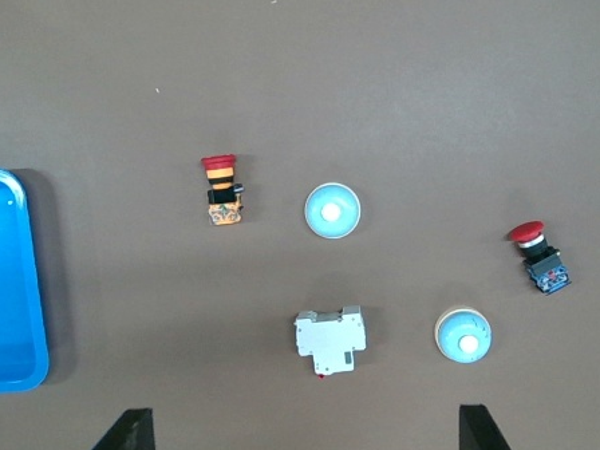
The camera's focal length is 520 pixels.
### From this vantage point, how far off is the point at [186, 269]?
24.7 inches

### Find the distance between the point at [38, 422] and the camera.
26.4 inches

### If I'm looking through this camera, how far away is the point at [259, 394]?
25.0 inches

### Where along the depth axis is the point at [356, 56], counting from the camera?
22.7 inches

### Let me know the depth of the point at [583, 296].
22.8 inches

### Looking at this photo, what's the depth of the point at [153, 131]?
24.1 inches

